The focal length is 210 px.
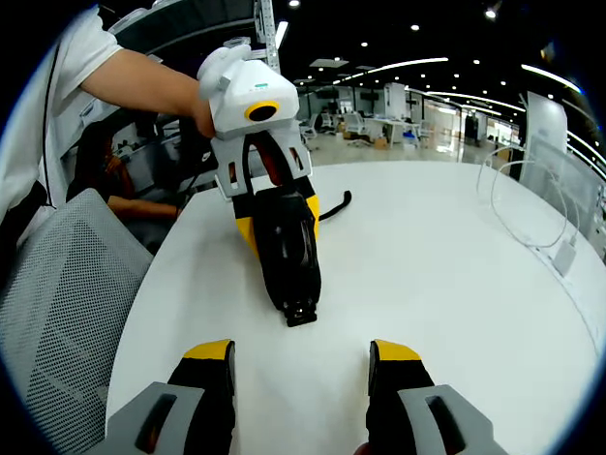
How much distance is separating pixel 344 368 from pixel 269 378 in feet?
0.174

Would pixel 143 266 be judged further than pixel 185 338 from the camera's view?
Yes

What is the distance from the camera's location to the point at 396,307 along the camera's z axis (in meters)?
0.154

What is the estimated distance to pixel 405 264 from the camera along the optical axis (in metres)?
0.196

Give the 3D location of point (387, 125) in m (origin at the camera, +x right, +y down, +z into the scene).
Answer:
(1.966, -2.415, 4.085)

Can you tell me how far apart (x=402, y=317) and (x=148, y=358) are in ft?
0.759

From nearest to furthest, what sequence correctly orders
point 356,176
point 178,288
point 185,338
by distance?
1. point 185,338
2. point 178,288
3. point 356,176

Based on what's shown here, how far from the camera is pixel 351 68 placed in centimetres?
423.5

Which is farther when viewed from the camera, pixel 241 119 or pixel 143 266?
pixel 143 266

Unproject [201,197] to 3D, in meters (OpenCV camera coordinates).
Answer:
(-0.246, -0.075, 0.454)

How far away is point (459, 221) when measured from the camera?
25.0 cm

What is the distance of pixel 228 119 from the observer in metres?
0.138

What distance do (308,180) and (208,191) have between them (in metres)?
0.377

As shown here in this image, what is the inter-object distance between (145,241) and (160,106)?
760 millimetres

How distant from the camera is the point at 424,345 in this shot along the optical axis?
0.385 feet

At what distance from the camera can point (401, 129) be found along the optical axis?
398.5cm

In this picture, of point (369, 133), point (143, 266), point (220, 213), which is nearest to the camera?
point (143, 266)

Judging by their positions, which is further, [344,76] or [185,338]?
[344,76]

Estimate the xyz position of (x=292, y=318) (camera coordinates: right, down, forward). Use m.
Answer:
(-0.008, 0.072, 0.151)

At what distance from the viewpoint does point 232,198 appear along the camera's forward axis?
0.193 metres

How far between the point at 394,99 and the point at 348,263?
19.264 feet

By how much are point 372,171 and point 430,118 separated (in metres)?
5.449

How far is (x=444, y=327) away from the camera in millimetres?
124
